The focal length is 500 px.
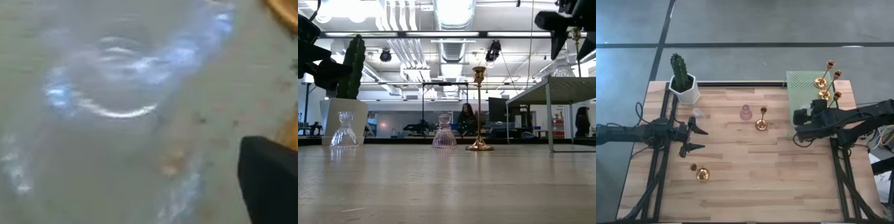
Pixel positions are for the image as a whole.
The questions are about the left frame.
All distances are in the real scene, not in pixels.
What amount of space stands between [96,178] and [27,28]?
0.216ft

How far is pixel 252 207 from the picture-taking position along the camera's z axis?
0.108 metres

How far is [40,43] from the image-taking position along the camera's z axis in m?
0.190

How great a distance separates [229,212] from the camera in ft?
0.573

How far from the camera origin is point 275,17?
213 mm

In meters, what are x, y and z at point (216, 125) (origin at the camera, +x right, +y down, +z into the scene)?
(0.023, 0.005, 0.188)

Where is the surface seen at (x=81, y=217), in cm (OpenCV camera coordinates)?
(-2.3, 3.4, 16.5)

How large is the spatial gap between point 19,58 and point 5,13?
0.071ft

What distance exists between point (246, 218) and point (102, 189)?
4.8 centimetres

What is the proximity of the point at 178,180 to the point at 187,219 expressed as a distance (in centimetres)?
1.4

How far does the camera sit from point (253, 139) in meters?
0.110

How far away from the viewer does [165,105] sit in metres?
0.188

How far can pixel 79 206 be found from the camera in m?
0.167

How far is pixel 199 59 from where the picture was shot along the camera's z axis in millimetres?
189
